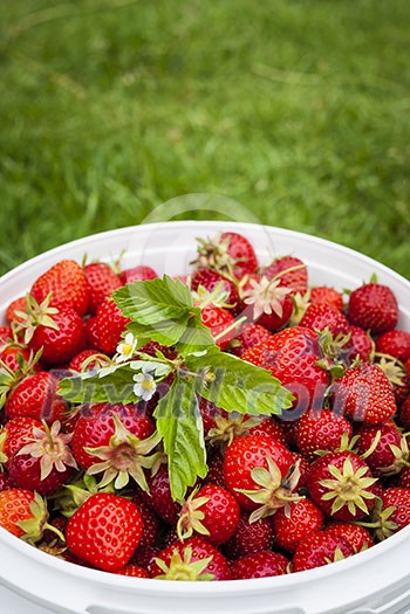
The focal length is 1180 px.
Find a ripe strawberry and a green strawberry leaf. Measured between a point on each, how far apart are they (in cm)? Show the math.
Ripe strawberry: at (259, 474), depth ~ 51.1 cm
Green strawberry leaf: at (182, 435), depth ~ 51.7 cm
Difference in the image plane ~ 3.7 cm
Depth difference = 51.7 - 51.1 = 0.6 cm
Straight-line distance = sqrt(difference in the image plane**2 + depth difference**2) = sqrt(3.7**2 + 0.6**2) = 3.7 cm
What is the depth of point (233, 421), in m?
0.54
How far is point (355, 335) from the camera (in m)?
0.62
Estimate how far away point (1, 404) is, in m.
0.58
